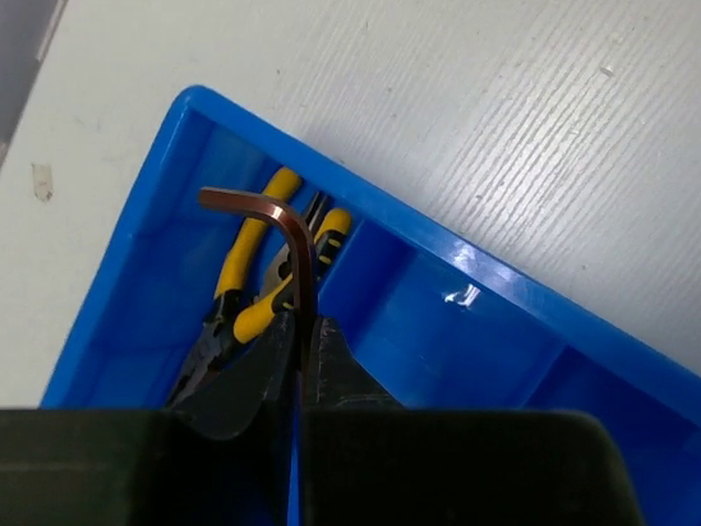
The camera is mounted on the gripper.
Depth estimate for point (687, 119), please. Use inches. 8.1 in
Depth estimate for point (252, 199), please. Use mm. 138 mm
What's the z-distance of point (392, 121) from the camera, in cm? 25.5 cm
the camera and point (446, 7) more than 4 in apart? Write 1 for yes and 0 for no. 1
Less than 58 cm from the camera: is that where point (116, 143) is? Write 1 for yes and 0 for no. 1
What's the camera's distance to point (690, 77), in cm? 20.5 cm
